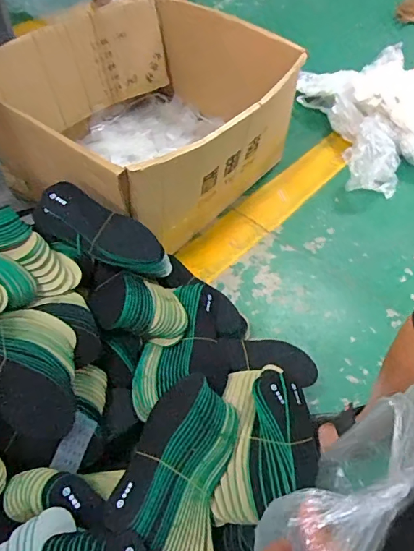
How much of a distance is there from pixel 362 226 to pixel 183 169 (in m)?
0.596

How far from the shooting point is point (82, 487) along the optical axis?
0.656 m

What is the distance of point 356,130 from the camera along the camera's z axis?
1396 millimetres

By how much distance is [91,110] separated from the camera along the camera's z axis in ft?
4.628

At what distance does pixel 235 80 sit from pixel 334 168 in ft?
1.595

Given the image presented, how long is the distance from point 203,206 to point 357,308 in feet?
1.487

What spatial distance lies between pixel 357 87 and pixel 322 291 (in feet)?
2.408

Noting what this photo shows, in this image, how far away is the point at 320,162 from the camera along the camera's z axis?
1439 mm

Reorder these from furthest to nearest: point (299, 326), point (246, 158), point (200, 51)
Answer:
1. point (200, 51)
2. point (246, 158)
3. point (299, 326)

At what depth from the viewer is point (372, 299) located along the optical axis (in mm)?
1100

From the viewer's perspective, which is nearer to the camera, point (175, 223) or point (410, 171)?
point (175, 223)

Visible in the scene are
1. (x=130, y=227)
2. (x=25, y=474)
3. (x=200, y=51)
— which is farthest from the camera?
(x=200, y=51)

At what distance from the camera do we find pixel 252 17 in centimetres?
210.9

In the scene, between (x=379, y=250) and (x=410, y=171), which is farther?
(x=410, y=171)

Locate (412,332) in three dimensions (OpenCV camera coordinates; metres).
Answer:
(0.309, 0.086, 0.665)

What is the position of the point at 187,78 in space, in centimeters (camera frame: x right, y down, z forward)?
(-6.7, -66.3, 148.5)

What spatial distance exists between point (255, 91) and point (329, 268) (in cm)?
83.9

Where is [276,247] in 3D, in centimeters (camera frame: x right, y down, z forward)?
(19.0, -7.6, 120.0)

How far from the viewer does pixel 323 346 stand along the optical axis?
100.7cm

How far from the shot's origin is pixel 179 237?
3.624ft

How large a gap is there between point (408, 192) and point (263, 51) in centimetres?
71.2

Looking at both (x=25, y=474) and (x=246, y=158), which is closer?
(x=25, y=474)

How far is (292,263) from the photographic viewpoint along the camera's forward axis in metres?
1.153
